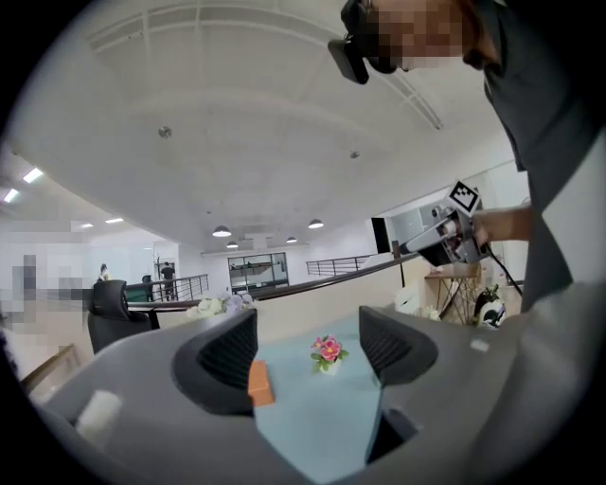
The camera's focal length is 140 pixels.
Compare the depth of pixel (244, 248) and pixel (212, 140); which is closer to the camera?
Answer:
Pixel (212, 140), by the look of it.
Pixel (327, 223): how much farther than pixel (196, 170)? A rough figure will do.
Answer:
About 3.6 meters further away.
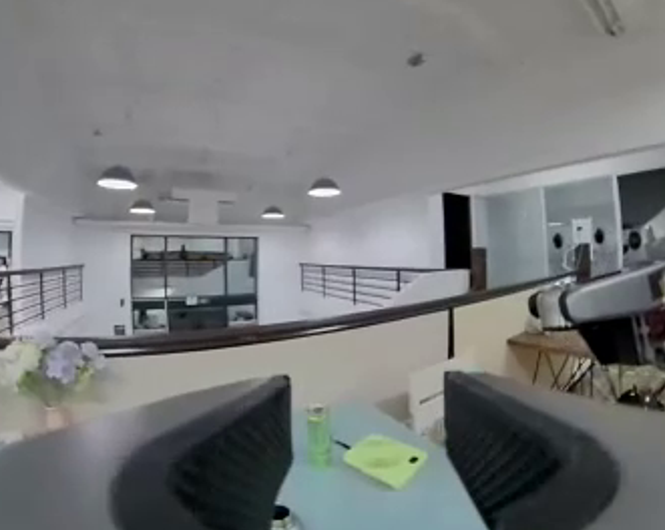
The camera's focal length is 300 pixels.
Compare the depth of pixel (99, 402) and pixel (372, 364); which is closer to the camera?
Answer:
Pixel (99, 402), by the look of it.
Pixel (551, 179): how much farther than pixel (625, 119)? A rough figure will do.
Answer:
About 2.2 meters further away.
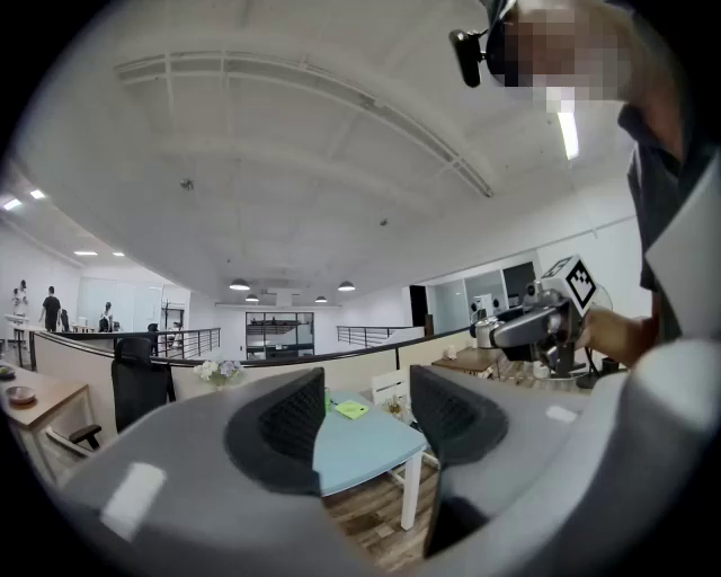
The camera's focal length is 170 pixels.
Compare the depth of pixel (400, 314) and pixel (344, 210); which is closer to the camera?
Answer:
Pixel (344, 210), by the look of it.
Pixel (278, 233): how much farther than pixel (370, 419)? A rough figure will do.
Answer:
About 3.1 meters further away.
